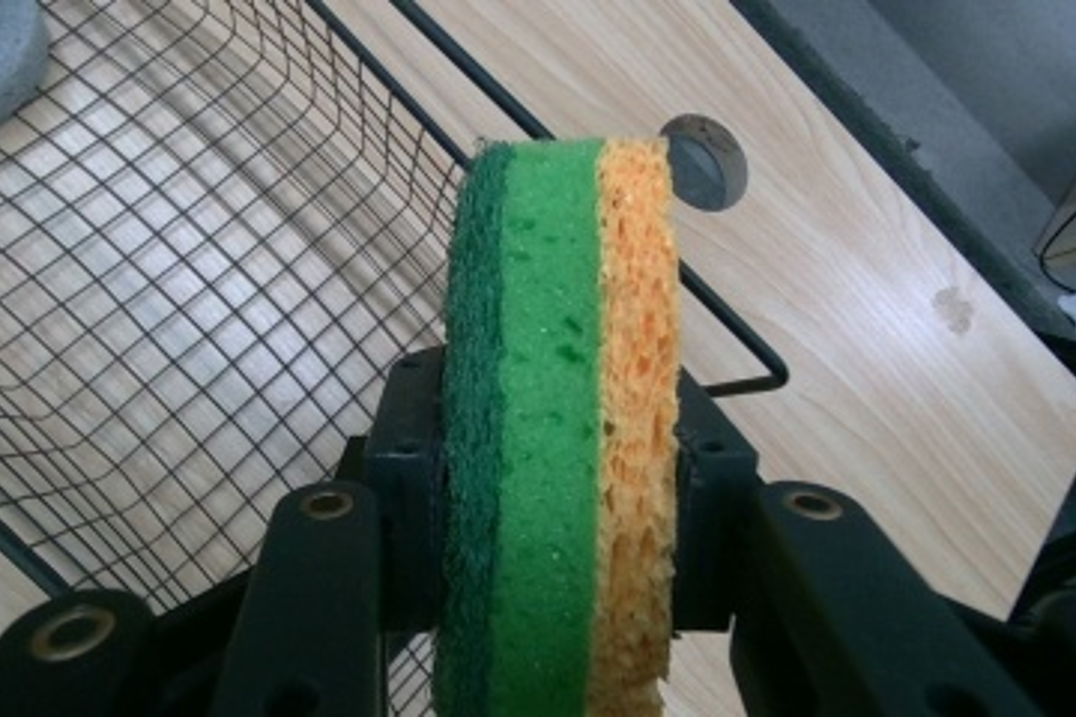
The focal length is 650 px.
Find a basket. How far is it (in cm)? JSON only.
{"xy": [144, 276], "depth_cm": 22.6}
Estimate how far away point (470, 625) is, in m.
0.072
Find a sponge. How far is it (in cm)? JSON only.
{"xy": [560, 374], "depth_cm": 7.2}
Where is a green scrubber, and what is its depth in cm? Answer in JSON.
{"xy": [524, 291], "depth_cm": 7.3}
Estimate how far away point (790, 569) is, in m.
0.063
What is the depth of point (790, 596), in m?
0.062
